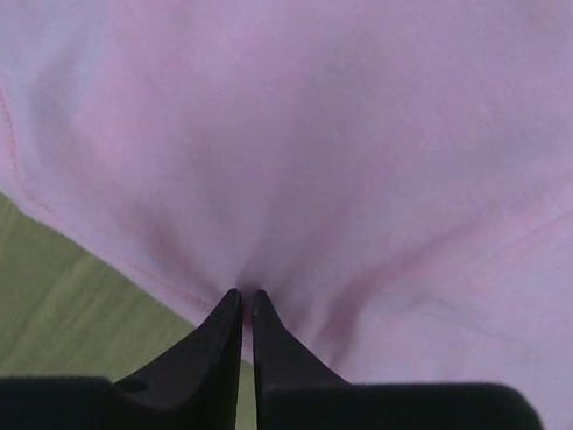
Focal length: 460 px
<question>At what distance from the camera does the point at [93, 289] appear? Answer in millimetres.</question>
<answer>160</answer>
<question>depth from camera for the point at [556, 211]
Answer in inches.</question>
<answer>4.8</answer>
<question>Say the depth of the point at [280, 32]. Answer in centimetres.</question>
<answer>11.5</answer>
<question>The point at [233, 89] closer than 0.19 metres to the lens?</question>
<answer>yes</answer>
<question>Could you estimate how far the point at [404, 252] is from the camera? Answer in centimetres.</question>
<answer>13.3</answer>
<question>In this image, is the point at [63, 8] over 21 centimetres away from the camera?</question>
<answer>no</answer>
